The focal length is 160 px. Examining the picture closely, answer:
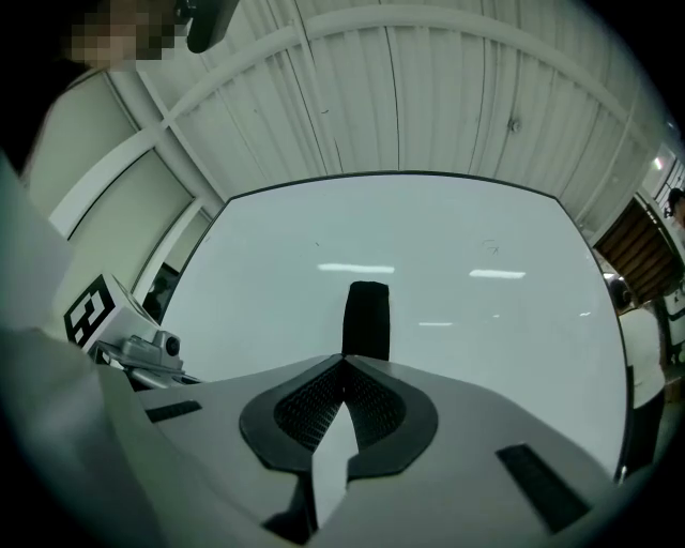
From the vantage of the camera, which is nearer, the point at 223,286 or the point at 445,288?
the point at 445,288

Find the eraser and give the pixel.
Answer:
(367, 318)

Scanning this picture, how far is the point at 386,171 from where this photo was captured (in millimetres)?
393

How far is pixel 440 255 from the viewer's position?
0.784 ft

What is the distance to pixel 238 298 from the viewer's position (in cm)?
26.6

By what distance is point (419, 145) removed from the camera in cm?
106.7

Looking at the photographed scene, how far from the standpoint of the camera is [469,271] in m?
0.215

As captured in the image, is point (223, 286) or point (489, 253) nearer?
point (489, 253)

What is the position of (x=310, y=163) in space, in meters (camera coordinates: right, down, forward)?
(-0.294, -1.000, 1.284)

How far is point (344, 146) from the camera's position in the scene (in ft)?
3.778

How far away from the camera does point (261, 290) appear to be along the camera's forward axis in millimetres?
265

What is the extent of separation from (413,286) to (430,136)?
1501mm

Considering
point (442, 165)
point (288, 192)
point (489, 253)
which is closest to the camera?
point (489, 253)

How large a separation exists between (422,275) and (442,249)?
0.214 feet

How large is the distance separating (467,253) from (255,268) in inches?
15.22

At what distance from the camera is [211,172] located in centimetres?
126.3

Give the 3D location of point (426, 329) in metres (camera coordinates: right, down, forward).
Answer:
(0.107, 0.071, 0.188)

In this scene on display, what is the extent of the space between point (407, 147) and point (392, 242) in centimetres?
138.2
